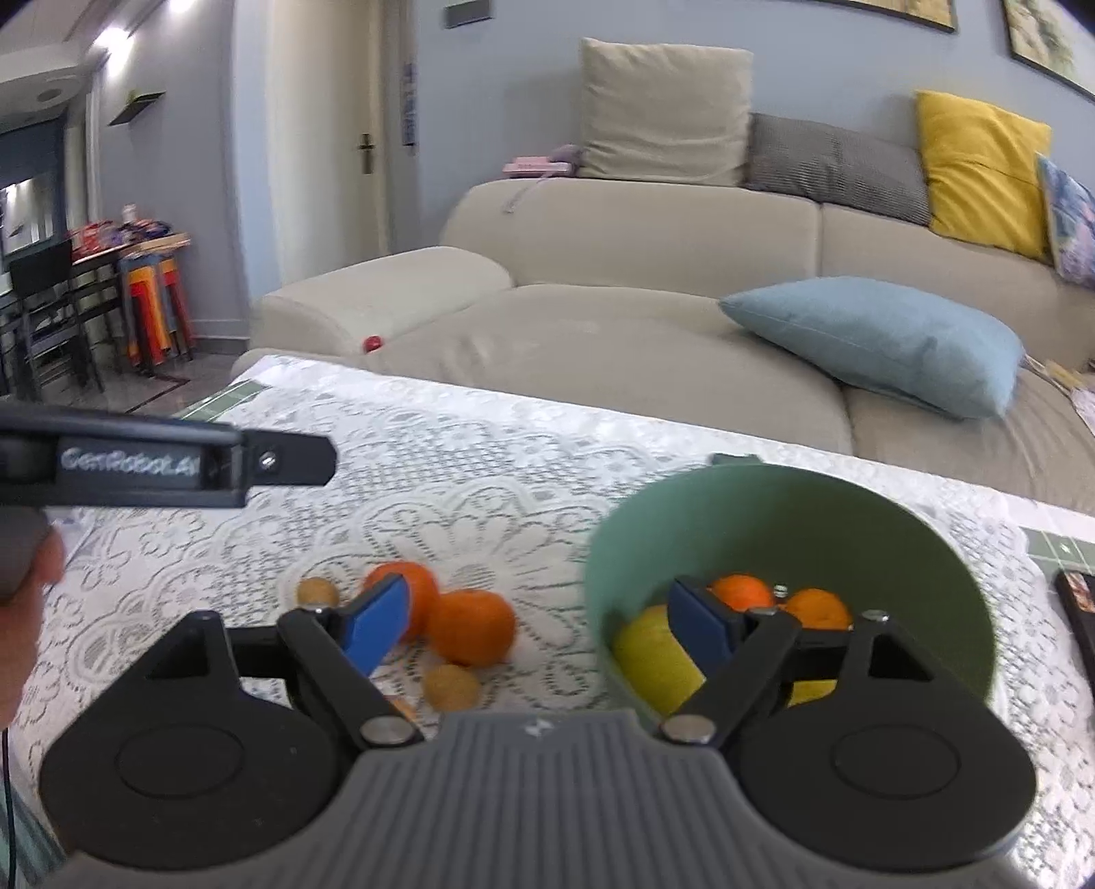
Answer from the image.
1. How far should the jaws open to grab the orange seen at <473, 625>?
around 4 cm
